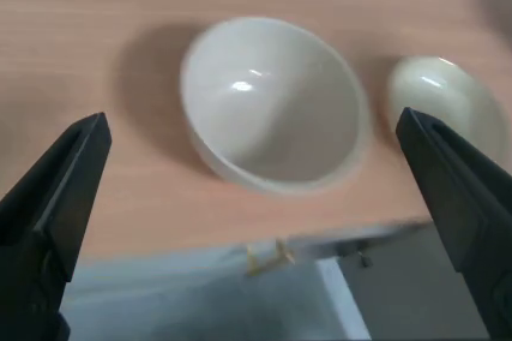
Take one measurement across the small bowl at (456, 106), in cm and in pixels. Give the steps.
True span ≈ 12.5 cm
Edge pixels: (388, 86), (508, 122)
Apparent span = √((508 − 388)² + (122 − 86)²) = 125 px
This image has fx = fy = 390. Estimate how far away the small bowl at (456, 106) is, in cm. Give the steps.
Distance = focal length × true span / apparent span = 390 × 12.5 / 125 = 39.0 cm
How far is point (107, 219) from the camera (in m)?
0.256
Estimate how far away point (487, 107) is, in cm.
40.1
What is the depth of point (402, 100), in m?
0.382
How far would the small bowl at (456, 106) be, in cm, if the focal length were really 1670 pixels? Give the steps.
Distance = focal length × true span / apparent span = 1670 × 12.5 / 125 = 167.0 cm
